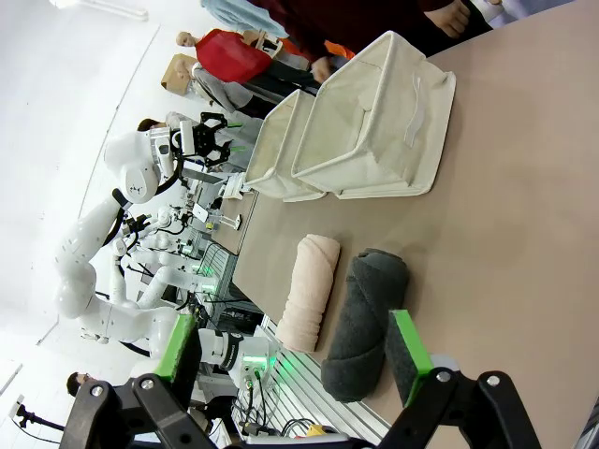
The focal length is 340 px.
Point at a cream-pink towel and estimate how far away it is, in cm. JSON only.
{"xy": [309, 293], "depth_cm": 59.3}
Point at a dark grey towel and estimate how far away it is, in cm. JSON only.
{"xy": [368, 323], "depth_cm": 41.5}
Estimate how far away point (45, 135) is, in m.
3.621
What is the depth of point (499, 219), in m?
0.343
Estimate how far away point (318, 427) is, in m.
0.668
